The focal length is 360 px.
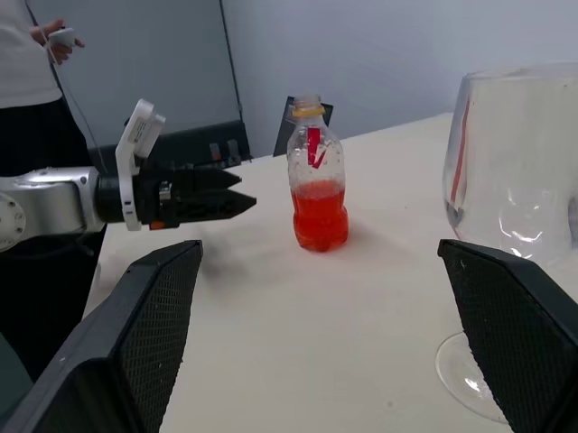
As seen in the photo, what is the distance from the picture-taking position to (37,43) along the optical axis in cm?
78.4

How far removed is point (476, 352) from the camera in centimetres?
8.4

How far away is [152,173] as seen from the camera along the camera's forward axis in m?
0.320

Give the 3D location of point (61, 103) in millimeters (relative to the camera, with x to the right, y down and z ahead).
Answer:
(-527, -279, 835)

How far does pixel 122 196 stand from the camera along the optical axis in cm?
30.5

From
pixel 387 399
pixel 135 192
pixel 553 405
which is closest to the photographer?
pixel 553 405

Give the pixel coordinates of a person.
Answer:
(32, 63)

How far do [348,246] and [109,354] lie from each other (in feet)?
1.091

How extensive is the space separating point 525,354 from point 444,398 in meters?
0.166

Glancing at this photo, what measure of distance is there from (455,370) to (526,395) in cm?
17.6

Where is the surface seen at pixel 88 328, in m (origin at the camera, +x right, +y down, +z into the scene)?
(-0.033, 0.019, 0.060)

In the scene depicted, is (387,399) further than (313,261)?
No

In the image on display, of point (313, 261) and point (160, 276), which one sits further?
point (313, 261)

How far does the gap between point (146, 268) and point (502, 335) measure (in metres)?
0.076

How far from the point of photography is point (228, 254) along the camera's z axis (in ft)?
1.278

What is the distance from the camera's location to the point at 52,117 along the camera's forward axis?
81.3 cm

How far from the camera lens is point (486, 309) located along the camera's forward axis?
0.080 m

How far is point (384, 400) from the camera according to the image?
8.24 inches
